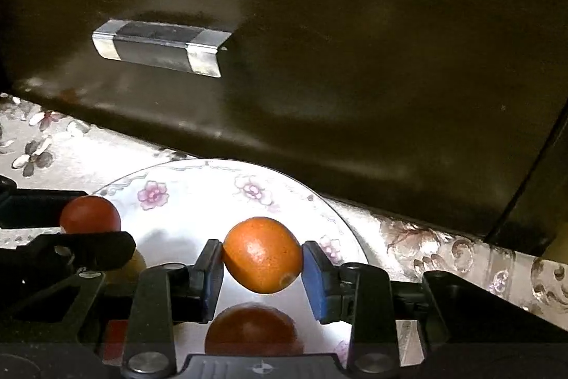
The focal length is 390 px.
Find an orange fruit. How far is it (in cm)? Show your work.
Location: (263, 255)
Edge pixels: (235, 225), (288, 284)
Apparent size = √((288 - 235)² + (284 - 225)²) = 79 px
Real size ≈ 2.8 cm
Depth = focal length · real size / apparent size = 390 · 2.8 / 79 = 13.8 cm
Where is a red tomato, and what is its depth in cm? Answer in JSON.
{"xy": [87, 213], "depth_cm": 15.5}
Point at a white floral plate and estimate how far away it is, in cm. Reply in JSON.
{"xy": [173, 206], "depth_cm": 22.8}
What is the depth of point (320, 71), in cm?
19.3
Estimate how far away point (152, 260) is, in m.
0.210
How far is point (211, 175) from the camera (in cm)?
22.7
